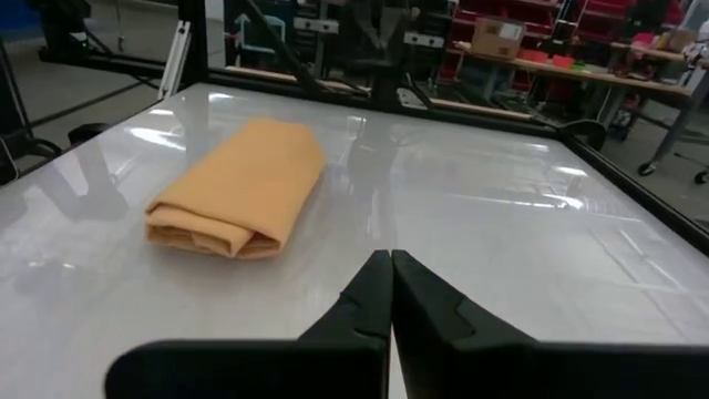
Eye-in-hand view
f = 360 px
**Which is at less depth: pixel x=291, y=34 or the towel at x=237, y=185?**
the towel at x=237, y=185

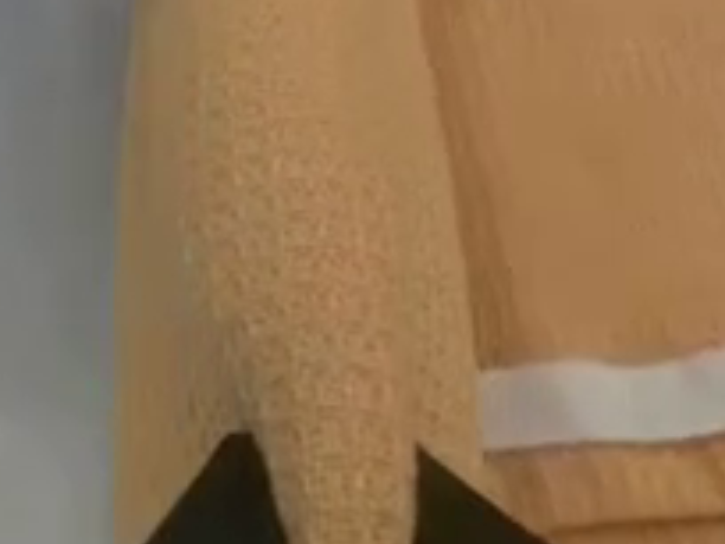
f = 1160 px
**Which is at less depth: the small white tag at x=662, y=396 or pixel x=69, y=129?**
the small white tag at x=662, y=396

